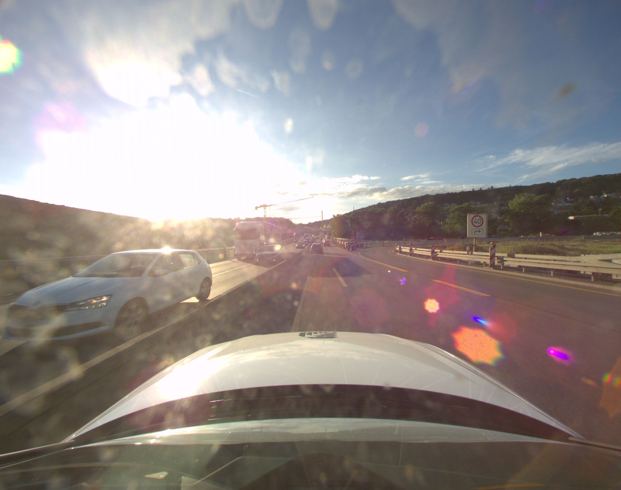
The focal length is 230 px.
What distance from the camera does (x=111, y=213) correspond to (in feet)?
82.6

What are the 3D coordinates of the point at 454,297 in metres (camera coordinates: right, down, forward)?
(3.89, 1.48, 6.48)

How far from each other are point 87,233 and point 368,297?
23.1 meters

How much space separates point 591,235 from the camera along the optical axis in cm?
6871

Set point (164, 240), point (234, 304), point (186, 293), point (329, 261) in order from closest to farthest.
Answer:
point (234, 304) → point (186, 293) → point (329, 261) → point (164, 240)

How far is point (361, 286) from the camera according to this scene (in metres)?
8.24

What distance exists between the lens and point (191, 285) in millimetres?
5856

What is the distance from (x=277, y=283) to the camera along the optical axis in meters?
9.25

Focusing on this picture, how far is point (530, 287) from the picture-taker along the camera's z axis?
769 cm

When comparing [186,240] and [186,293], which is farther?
[186,240]

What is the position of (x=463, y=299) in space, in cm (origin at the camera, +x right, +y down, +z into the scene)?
(394, 148, 617)

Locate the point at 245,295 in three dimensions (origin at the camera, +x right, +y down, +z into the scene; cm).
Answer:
(-170, 125, 572)

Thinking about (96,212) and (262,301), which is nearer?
(262,301)

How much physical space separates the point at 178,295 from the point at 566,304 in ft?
30.3

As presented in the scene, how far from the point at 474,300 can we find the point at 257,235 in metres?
21.4

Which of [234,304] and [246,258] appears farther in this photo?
[246,258]

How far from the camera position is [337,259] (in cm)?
2223

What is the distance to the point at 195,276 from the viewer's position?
6.05 metres

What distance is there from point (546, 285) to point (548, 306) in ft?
11.8

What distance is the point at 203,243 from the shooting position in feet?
118

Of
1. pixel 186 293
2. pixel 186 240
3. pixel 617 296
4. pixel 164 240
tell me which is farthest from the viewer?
pixel 186 240

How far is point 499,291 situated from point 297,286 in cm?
640

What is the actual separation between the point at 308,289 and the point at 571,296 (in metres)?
7.47
